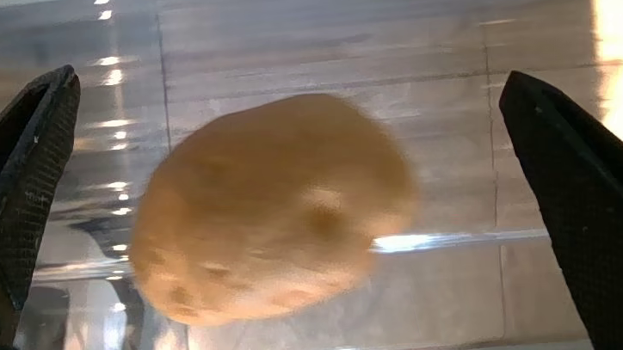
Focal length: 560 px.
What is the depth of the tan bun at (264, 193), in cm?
16.1
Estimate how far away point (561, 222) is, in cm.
9.8
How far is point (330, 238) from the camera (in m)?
0.153
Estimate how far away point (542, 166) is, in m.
0.105
